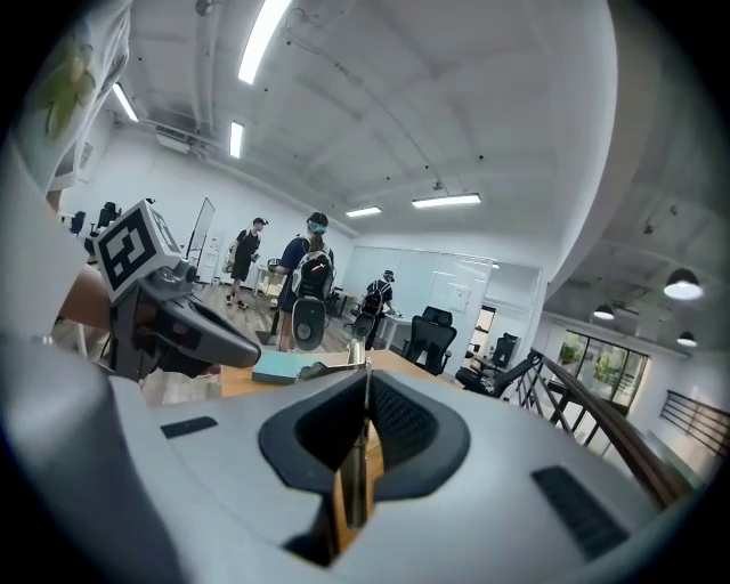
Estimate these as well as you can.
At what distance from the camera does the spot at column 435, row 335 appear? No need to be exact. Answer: ~1.77 m
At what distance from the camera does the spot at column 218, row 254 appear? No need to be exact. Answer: ~3.44 m
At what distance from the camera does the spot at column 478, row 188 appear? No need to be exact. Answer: ~2.55 m
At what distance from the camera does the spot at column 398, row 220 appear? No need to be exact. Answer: ~4.68 m
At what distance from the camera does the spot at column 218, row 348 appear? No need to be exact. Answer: ~0.12 m
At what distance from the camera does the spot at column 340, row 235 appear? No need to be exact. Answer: ~5.40 m
